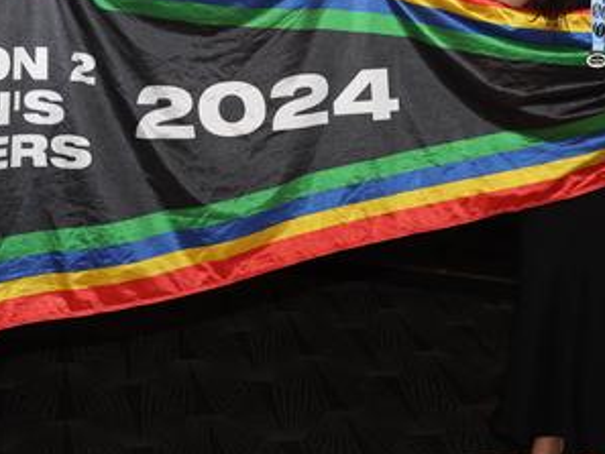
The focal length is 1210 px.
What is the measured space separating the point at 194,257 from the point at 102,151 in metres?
0.31

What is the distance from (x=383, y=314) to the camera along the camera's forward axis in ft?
14.7

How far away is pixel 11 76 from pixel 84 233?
361 millimetres

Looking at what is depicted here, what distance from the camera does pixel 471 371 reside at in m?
3.96

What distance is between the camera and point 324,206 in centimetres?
268

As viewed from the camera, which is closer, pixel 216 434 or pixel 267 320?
pixel 216 434

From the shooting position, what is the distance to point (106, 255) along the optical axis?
250 centimetres

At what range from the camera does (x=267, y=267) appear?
2653 millimetres

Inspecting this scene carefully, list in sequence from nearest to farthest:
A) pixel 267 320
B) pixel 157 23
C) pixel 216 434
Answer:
pixel 157 23 → pixel 216 434 → pixel 267 320

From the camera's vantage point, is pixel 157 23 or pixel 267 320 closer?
pixel 157 23

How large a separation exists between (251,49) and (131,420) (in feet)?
4.33

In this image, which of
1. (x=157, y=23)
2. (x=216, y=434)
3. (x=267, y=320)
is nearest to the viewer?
(x=157, y=23)

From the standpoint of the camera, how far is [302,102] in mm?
2629

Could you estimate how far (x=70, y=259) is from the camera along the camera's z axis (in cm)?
247

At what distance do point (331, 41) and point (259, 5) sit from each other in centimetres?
18

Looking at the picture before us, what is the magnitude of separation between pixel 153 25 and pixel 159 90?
137mm

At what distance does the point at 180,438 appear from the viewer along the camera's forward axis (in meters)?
3.32

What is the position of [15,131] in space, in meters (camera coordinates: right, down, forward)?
(-0.57, -0.19, 2.37)

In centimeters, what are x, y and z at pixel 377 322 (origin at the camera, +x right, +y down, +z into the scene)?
(27, 34, 439)

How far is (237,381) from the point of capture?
12.4 ft

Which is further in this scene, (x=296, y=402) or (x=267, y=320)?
(x=267, y=320)

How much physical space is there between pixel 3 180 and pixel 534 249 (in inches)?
50.0

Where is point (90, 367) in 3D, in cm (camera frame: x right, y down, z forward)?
(-68, 45, 384)
